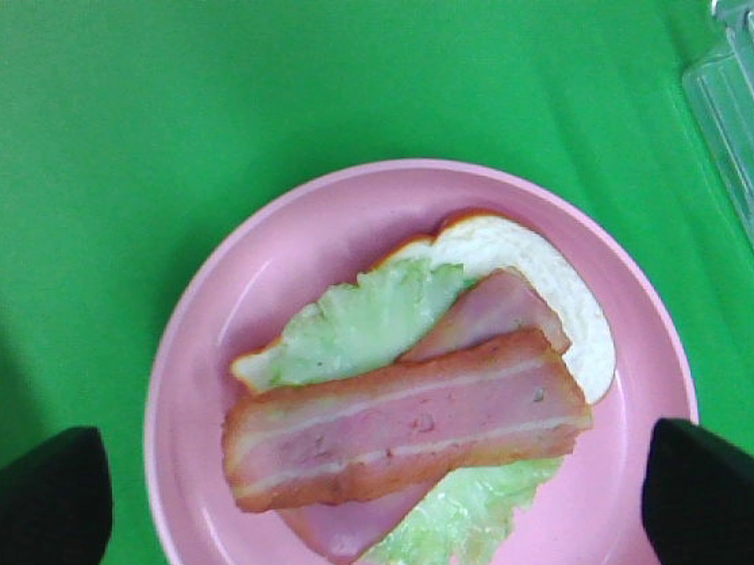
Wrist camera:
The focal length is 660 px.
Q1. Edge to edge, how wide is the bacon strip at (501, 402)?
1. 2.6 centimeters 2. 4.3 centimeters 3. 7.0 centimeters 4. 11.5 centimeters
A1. 2.

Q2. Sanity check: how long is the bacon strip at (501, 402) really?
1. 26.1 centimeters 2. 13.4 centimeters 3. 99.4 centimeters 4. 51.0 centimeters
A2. 2.

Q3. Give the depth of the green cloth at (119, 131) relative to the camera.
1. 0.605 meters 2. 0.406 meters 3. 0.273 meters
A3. 3.

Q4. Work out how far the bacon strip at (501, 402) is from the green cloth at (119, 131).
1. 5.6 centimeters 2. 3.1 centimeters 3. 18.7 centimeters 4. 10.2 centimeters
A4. 3.

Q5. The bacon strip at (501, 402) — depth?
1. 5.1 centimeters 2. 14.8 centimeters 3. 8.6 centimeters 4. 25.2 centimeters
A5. 4.

